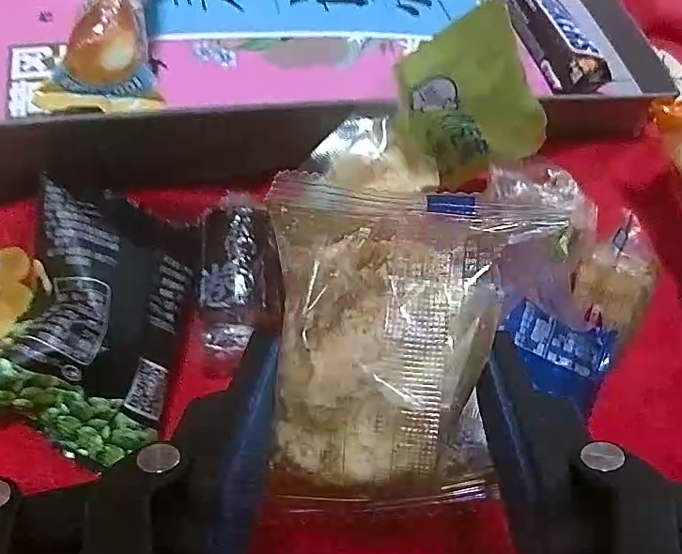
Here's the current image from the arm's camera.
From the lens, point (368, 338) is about 10.2 centimeters away.
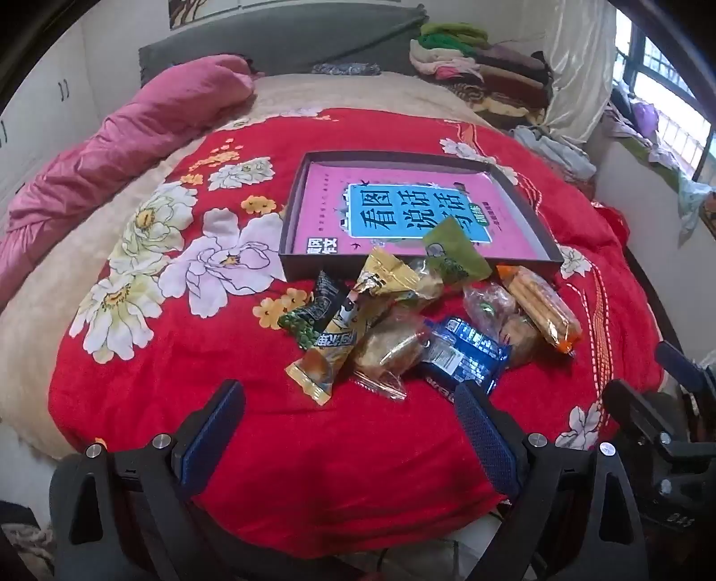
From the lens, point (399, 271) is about 17.7 centimeters away.
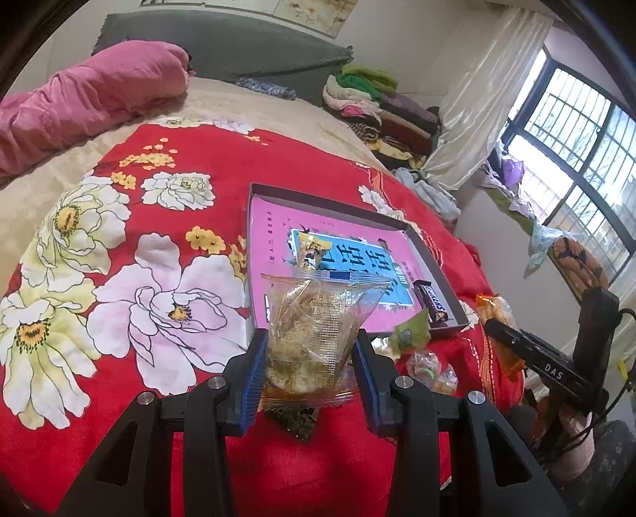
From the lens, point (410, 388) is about 7.2 centimeters away.
